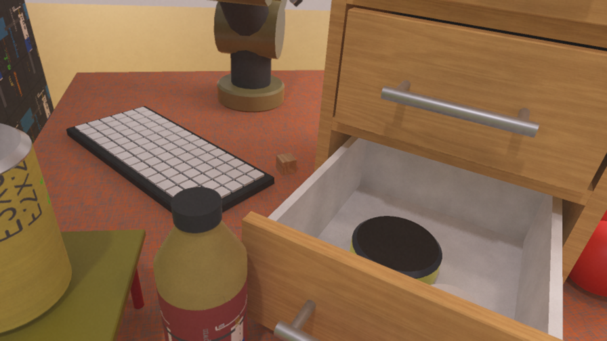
Along the camera's viewing axis, pixel [549, 216] is 14.6in out.
Along the camera's viewing axis, the keyboard located at [168, 157] is 21.7in out.
In camera coordinates, the can located at [398, 246] has a depth of 15.1in.
Between the block located at [286, 164] and the bottle located at [201, 273], the one closer to the camera is the bottle.
The picture puts pixel [443, 76] at a depth of 13.1in.
Straight-line distance, the bottle located at [201, 273] to the can located at [398, 246]: 7.9in.
Pixel [98, 127] is at a depth of 24.0in.
